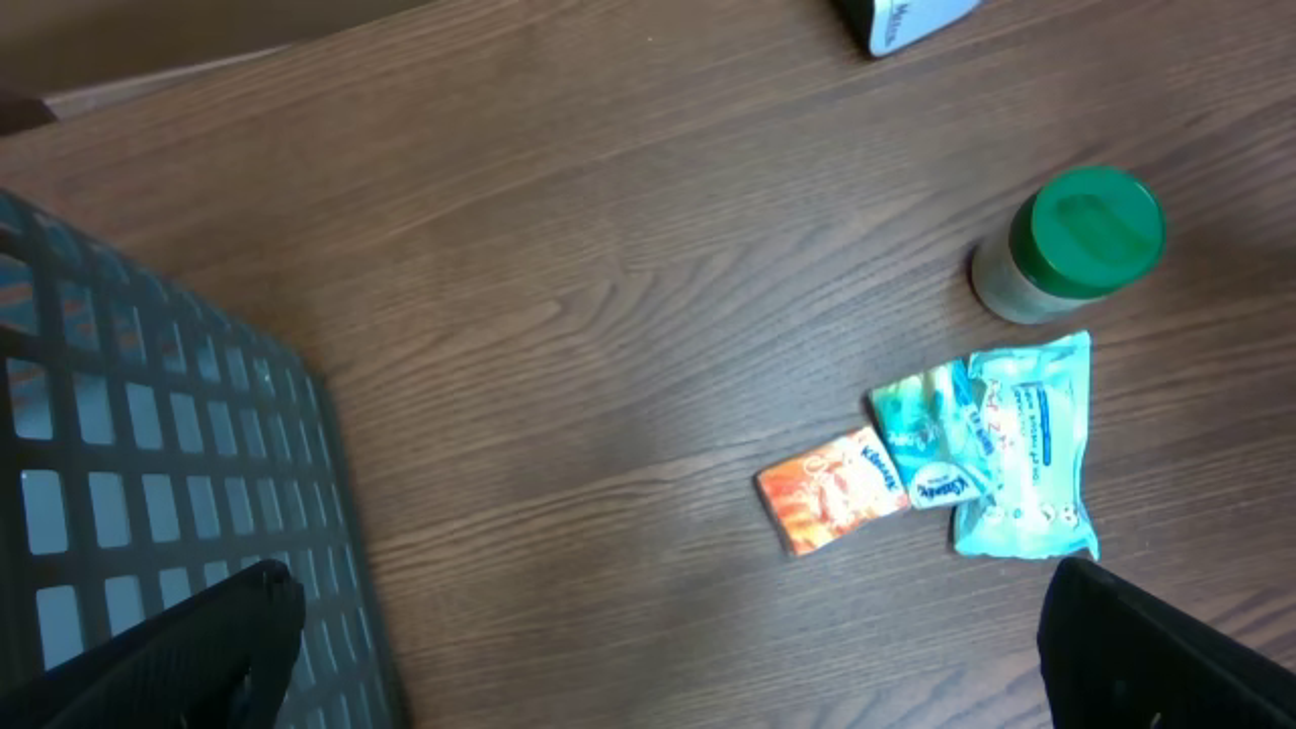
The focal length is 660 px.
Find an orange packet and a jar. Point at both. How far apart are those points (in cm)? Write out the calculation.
Orange packet: pixel (831, 489), depth ≈ 37.4 cm
Jar: pixel (1078, 246), depth ≈ 33.1 cm
Offset across the image ≈ 17.4 cm
Depth offset = 37.4 − 33.1 = 4.3 cm
Straight-line distance = √(offset across the image² + depth offset²) = √(17.4² + 4.3²) = 17.9 cm
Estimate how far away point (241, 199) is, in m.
0.477
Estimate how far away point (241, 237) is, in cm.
47.2
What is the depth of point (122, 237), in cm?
48.1
